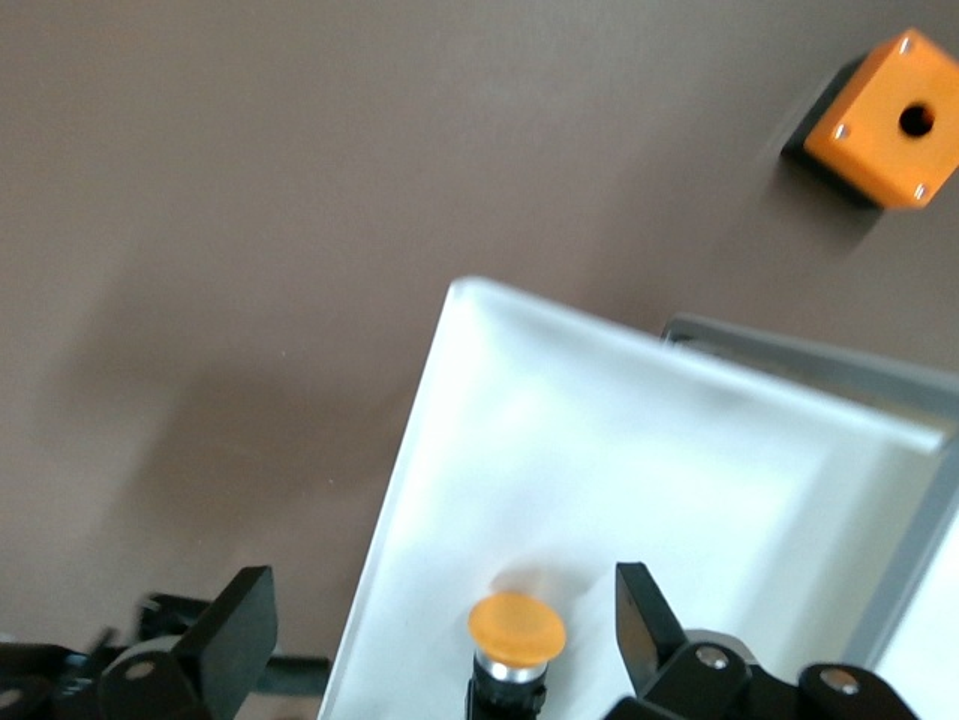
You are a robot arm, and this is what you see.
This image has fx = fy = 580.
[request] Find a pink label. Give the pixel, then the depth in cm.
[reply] I don't see any pink label in this image.
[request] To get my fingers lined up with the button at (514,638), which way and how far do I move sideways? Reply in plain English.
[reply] Just about 2.3 centimeters right.
